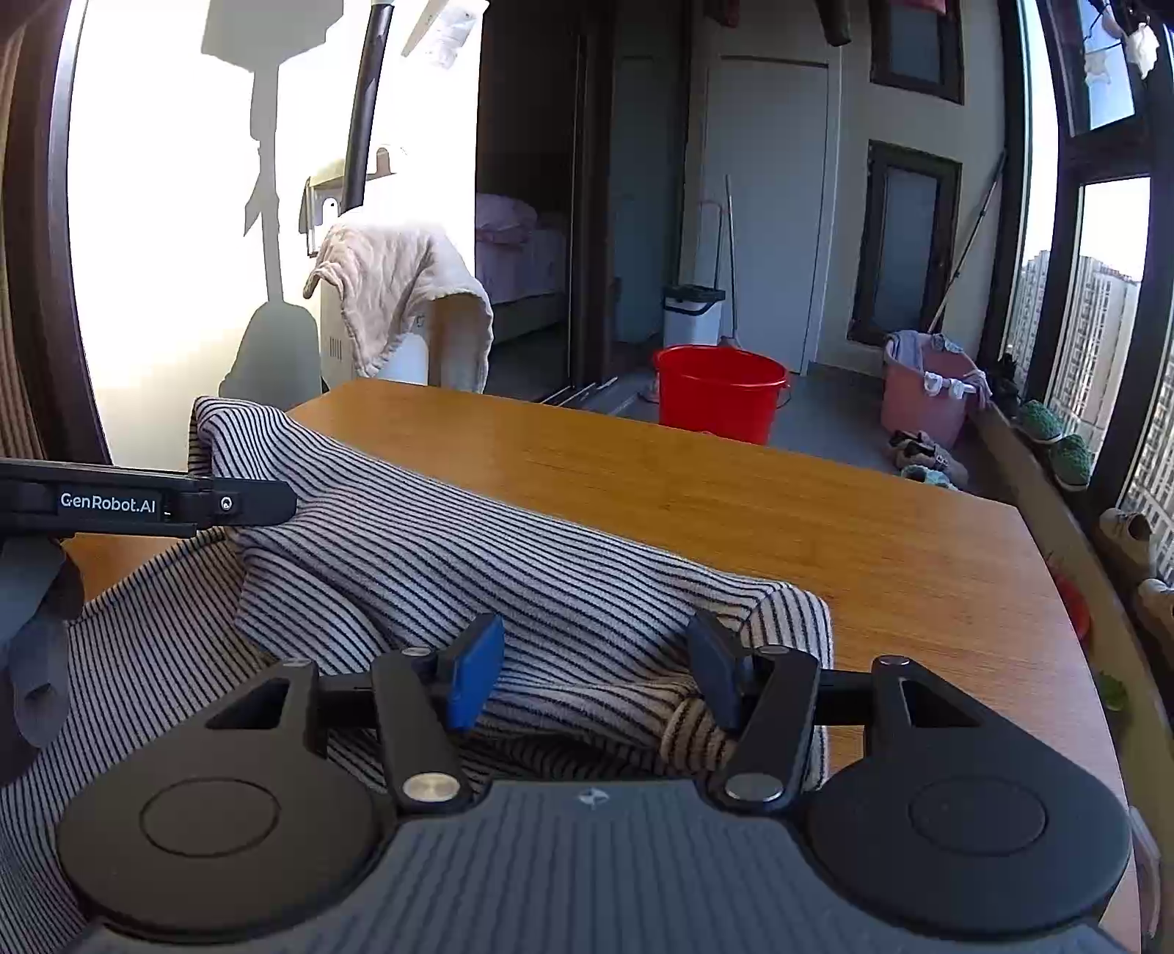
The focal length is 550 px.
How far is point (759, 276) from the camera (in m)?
2.250
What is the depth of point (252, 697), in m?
0.072
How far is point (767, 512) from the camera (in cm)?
30.7
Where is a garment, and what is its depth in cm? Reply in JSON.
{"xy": [397, 276], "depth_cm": 49.7}
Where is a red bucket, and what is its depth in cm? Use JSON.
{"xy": [723, 392], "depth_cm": 118.0}
